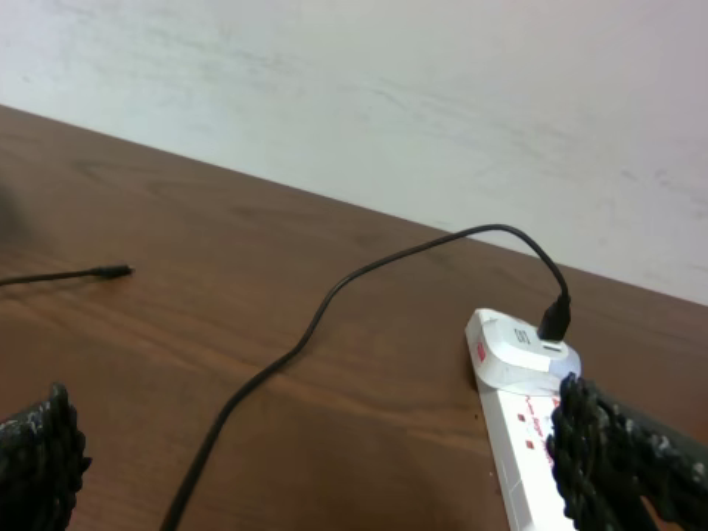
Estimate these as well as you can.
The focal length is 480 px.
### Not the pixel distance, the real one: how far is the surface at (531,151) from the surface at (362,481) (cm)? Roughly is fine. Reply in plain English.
The Euclidean distance from the surface at (531,151) to the surface at (362,481) measures 45 cm.

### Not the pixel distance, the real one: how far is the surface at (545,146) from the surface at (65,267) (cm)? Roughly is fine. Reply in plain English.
The Euclidean distance from the surface at (545,146) to the surface at (65,267) measures 52 cm.

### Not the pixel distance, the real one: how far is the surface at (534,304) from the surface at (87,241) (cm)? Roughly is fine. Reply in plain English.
The Euclidean distance from the surface at (534,304) to the surface at (87,241) measures 44 cm.

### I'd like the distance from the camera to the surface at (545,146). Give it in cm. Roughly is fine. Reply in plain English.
The distance from the camera to the surface at (545,146) is 58 cm.

